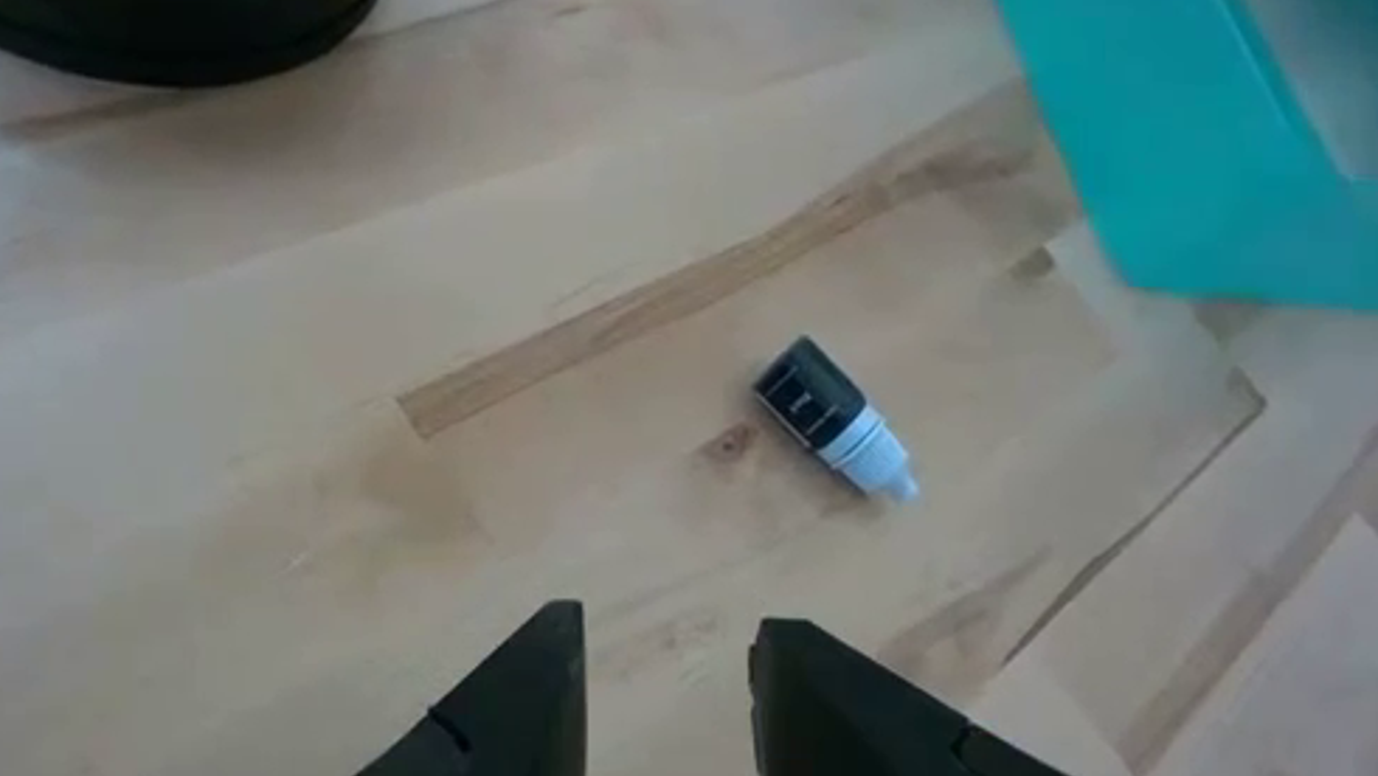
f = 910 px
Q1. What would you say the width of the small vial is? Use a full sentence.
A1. The small vial is roughly 0.7 in across.

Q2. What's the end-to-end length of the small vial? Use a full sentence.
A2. Judging from the image, the small vial is about 1.9 in long.

